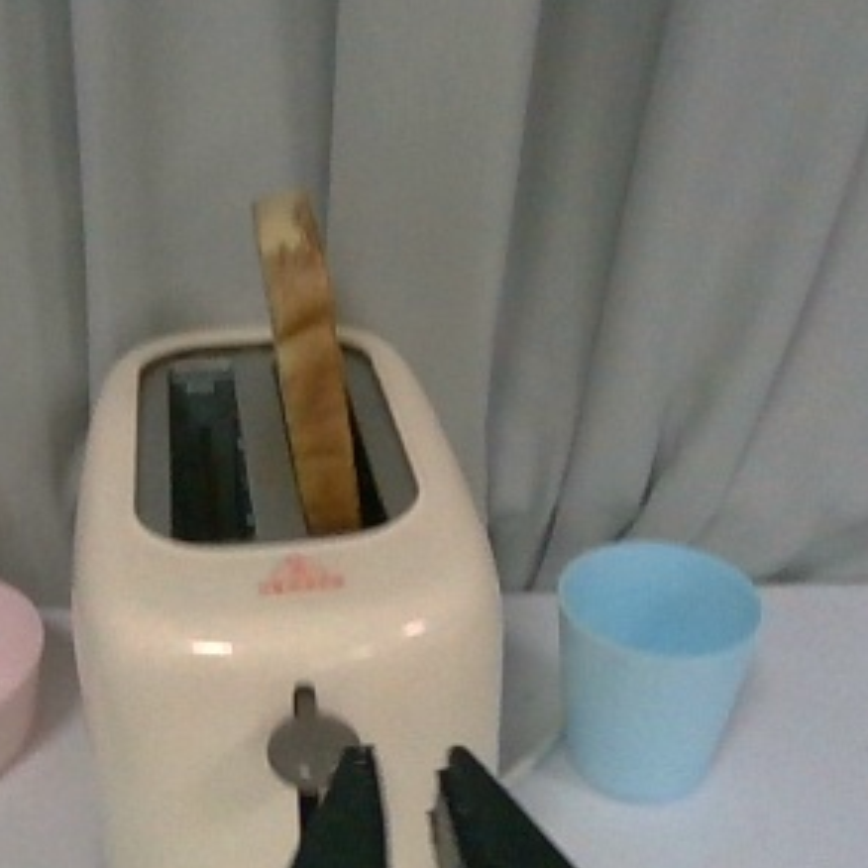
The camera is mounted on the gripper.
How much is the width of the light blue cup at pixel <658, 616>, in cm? 6.7 centimeters
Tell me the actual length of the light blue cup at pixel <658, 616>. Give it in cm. 10.3 centimeters
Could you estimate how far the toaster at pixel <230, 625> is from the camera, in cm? 31.8 centimeters
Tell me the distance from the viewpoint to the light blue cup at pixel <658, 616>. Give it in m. 0.485 meters
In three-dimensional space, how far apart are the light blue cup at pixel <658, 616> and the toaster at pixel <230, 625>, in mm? 239 millimeters
